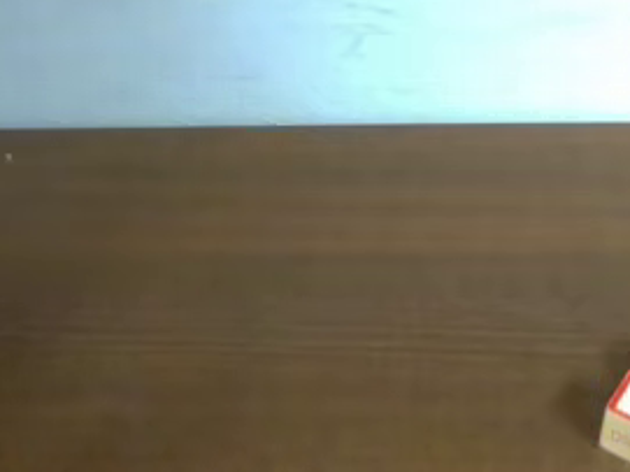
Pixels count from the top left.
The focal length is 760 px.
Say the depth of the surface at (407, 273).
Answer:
18.4 in.
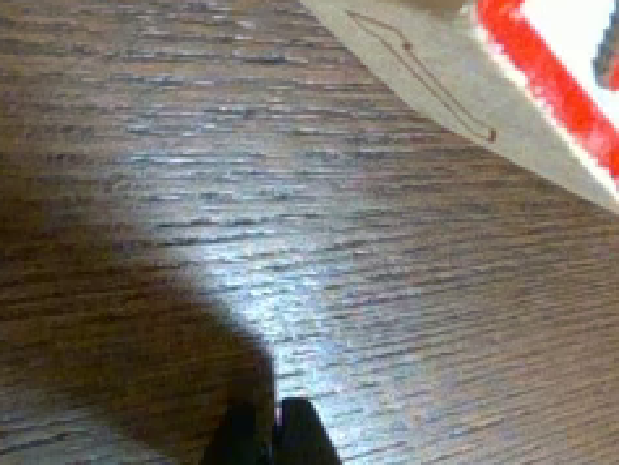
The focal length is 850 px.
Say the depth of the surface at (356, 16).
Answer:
2.7 in.
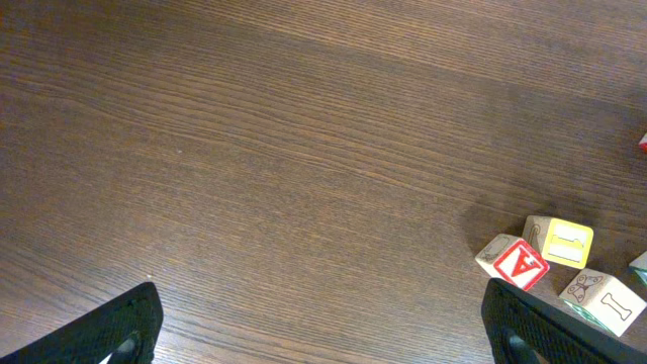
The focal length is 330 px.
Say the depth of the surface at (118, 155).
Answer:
11.2 in.
